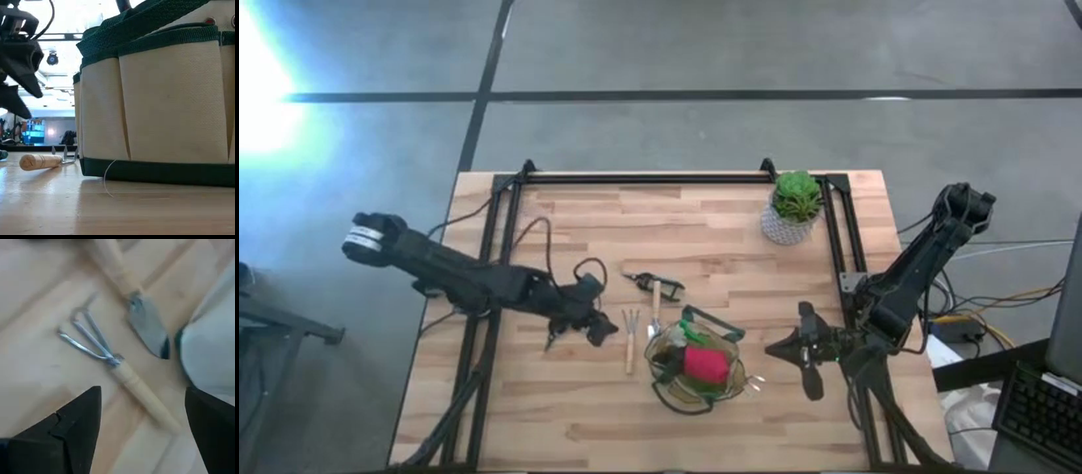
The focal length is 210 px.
the trowel located at (144, 322) forward separation from the gripper tips along the approach axis	122 mm
the wooden-handled rake located at (109, 359) lateral displacement from the gripper axis	left 25 mm
the wooden-handled rake located at (109, 359) z-depth	188 mm
